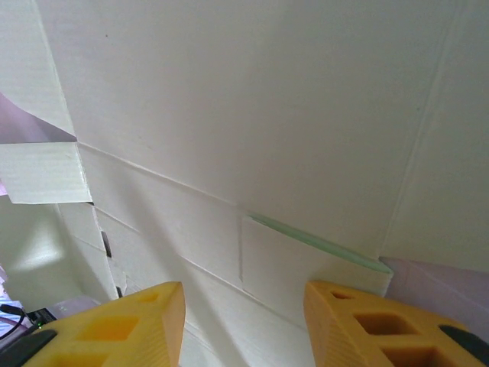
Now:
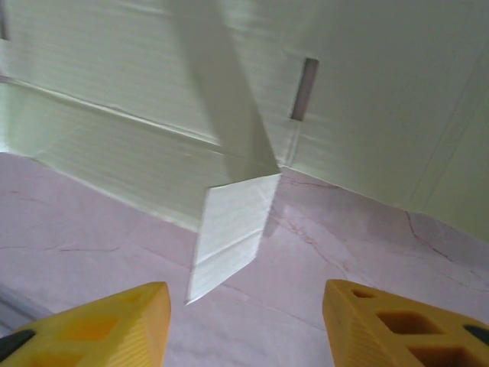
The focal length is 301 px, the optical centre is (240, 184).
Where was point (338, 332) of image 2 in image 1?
on the gripper
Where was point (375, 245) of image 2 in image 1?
out of view
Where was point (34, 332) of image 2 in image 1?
on the gripper
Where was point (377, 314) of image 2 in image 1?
on the gripper
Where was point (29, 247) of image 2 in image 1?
out of view
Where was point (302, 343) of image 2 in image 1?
out of view
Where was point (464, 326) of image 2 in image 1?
on the gripper
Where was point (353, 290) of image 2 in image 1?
on the gripper
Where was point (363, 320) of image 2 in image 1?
on the gripper
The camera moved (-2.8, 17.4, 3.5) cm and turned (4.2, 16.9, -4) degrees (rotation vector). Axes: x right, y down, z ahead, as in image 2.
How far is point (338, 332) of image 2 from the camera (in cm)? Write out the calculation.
In image 1: it moves with the camera, so can't triangulate
Estimated depth ≈ 7.9 cm
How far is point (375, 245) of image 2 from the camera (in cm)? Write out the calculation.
In image 1: out of view, so can't triangulate
Estimated depth ≈ 10.9 cm
